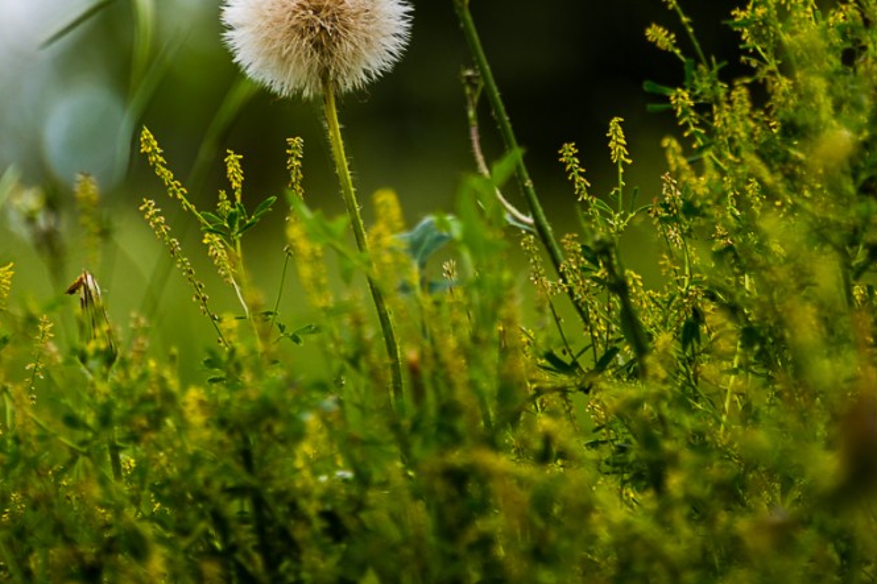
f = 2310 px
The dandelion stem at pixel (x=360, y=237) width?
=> about 0.003 meters
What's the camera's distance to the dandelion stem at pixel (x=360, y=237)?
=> about 0.589 meters
